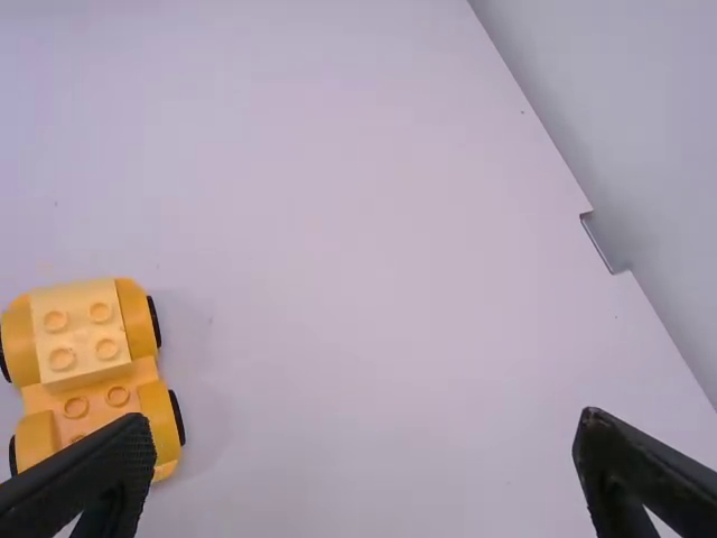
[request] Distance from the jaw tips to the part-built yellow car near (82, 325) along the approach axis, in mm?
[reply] I'd say 82 mm.
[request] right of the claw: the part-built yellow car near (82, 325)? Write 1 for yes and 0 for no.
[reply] 0
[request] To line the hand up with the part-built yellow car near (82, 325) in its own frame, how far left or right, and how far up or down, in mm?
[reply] You'd move 116 mm left and 25 mm down.
